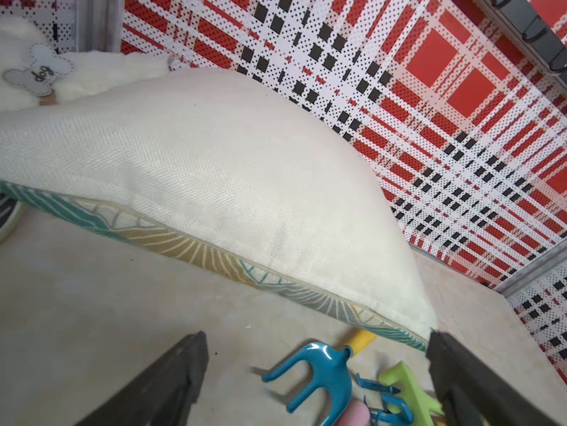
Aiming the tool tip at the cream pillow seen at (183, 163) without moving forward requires 0.101 meters left and 0.036 meters up.
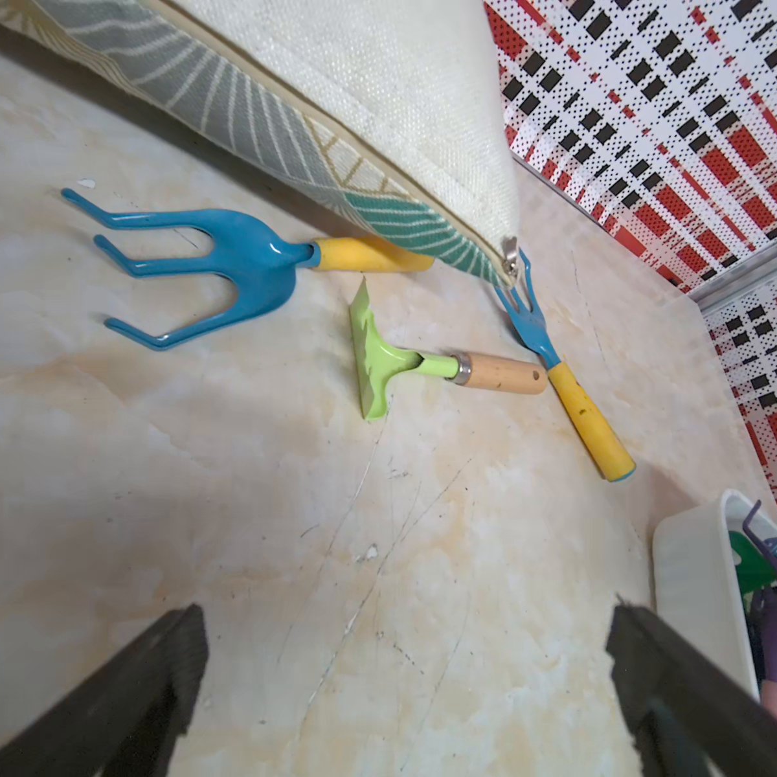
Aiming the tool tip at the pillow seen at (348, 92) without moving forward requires 0.023 meters left and 0.107 meters up.
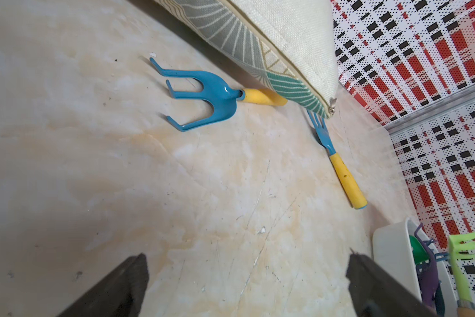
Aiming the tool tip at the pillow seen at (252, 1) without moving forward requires 0.006 meters right and 0.107 meters up.
